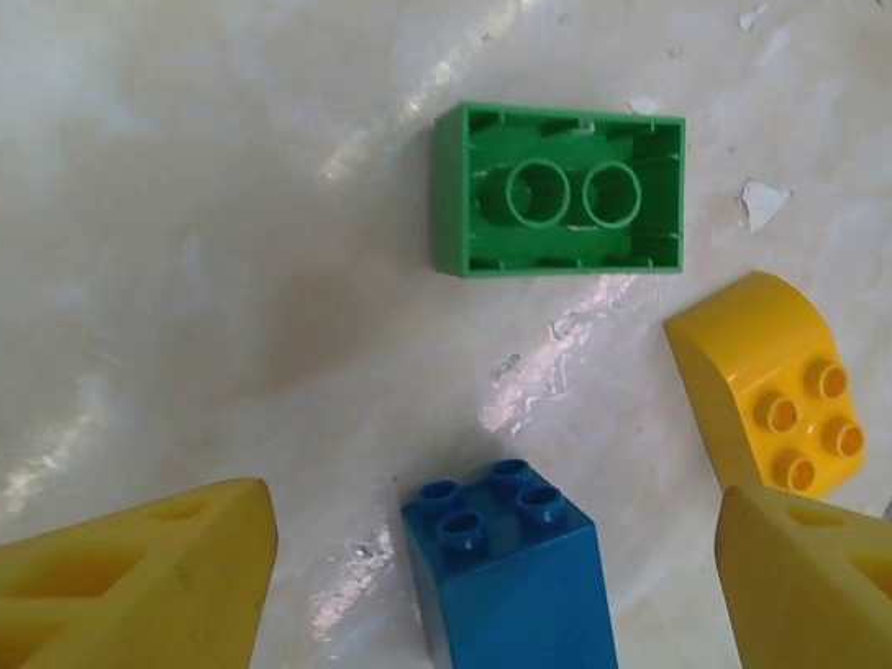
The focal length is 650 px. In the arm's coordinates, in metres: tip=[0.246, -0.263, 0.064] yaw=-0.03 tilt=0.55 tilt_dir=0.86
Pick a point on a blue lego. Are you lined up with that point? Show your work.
Blue lego: at (504, 550)
Going straight down, the gripper lands at: (413, 431)
Error right in the picture ≈ 0.011 m
Error up in the picture ≈ -0.017 m
Picture right, in the arm's axes = (cos(yaw), sin(yaw)) = (cos(-0.03), sin(-0.03)) = (1.000, -0.030)
Picture up, in the arm's axes = (-sin(yaw), cos(yaw)) = (0.030, 1.000)
Move = error right * picture right + error up * picture up = 0.011 * (1.000, -0.030) + (-0.017) * (0.030, 1.000) = (0.010, -0.017) m
Target = tip + move = (0.246, -0.263) + (0.010, -0.017) = (0.256, -0.280) m
Distance to move = sqrt(0.010^2 + (-0.017)^2) = 0.01972 m
Lined up (within 0.02 m)? 0.01972 < 0.02, so yes
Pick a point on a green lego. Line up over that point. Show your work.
Green lego: at (543, 192)
Going straight down, the gripper lands at: (413, 431)
Error right in the picture ≈ 0.022 m
Error up in the picture ≈ 0.051 m
Picture right, in the arm's axes = (cos(yaw), sin(yaw)) = (cos(-0.03), sin(-0.03)) = (1.000, -0.030)
Picture up, in the arm's axes = (-sin(yaw), cos(yaw)) = (0.030, 1.000)
Move = error right * picture right + error up * picture up = 0.022 * (1.000, -0.030) + 0.051 * (0.030, 1.000) = (0.024, 0.050) m
Target = tip + move = (0.246, -0.263) + (0.024, 0.050) = (0.270, -0.213) m
Distance to move = sqrt(0.024^2 + 0.050^2) = 0.055 m
Lined up to begin with (within 0.02 m)? 0.055 >= 0.02, so no
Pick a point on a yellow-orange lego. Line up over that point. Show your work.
Yellow-orange lego: at (755, 350)
Going straight down, the gripper lands at: (413, 431)
Error right in the picture ≈ 0.077 m
Error up in the picture ≈ 0.016 m
Picture right, in the arm's axes = (cos(yaw), sin(yaw)) = (cos(-0.03), sin(-0.03)) = (1.000, -0.030)
Picture up, in the arm's axes = (-sin(yaw), cos(yaw)) = (0.030, 1.000)
Move = error right * picture right + error up * picture up = 0.077 * (1.000, -0.030) + 0.016 * (0.030, 1.000) = (0.077, 0.014) m
Target = tip + move = (0.246, -0.263) + (0.077, 0.014) = (0.323, -0.249) m
Distance to move = sqrt(0.077^2 + 0.014^2) = 0.078 m
Lined up to begin with (within 0.02 m)? 0.078 >= 0.02, so no
